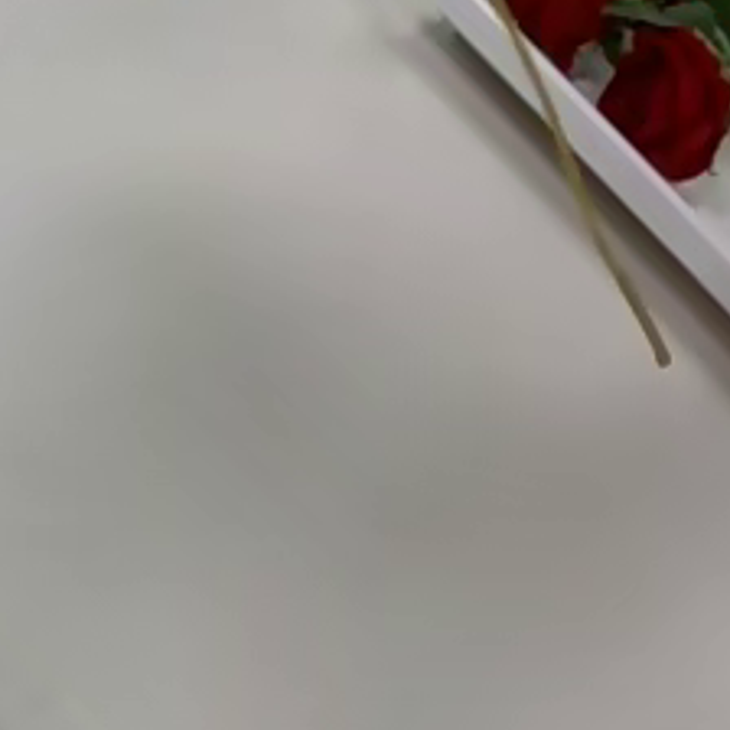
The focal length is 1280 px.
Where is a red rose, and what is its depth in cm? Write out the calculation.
Position in the image: (672, 102)
Edge pixels: (628, 53), (718, 143)
Apparent span = √((718 - 628)² + (143 - 53)²) = 127 px
True span ≈ 7.1 cm
Depth = focal length × true span / apparent span = 1280 × 7.1 / 127 = 71.6 cm
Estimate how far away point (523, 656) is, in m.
0.462
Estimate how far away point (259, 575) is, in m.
0.411
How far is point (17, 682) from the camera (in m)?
0.340
